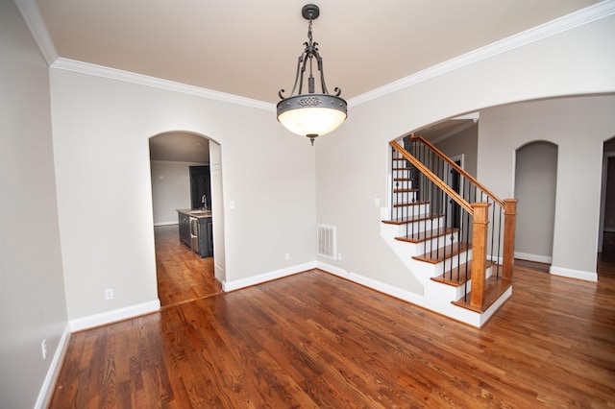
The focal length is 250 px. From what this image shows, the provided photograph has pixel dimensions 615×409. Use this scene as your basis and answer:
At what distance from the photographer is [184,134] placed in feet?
17.6

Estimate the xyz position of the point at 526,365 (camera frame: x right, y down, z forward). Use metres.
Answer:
(1.75, 1.29, 2.04)

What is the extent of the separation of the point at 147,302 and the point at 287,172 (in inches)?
102

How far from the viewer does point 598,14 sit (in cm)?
184

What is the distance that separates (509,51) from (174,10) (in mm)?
2793

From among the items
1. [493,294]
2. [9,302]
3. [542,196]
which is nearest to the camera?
[9,302]

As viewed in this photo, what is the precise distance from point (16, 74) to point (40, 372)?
2.03m

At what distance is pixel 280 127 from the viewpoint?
13.4ft

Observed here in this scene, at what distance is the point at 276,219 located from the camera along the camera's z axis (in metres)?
4.11

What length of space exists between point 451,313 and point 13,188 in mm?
3812

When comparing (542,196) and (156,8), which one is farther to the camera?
(542,196)

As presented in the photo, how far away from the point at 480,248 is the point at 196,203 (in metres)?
9.68

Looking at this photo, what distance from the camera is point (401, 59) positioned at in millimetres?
2607

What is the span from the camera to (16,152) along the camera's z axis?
167 cm

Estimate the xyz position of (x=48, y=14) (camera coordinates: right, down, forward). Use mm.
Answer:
(-1920, -1407, 1888)

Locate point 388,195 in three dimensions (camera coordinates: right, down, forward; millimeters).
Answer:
(1091, -123, 3420)

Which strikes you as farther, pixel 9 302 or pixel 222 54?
pixel 222 54

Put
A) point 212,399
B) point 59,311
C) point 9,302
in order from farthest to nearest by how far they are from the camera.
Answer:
point 59,311
point 212,399
point 9,302

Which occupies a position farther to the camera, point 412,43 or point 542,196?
point 542,196

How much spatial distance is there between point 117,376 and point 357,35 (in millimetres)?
3420

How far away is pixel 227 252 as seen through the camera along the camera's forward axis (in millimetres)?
3643

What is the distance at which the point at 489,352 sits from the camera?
219 cm

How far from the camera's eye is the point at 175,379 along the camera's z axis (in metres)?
1.97
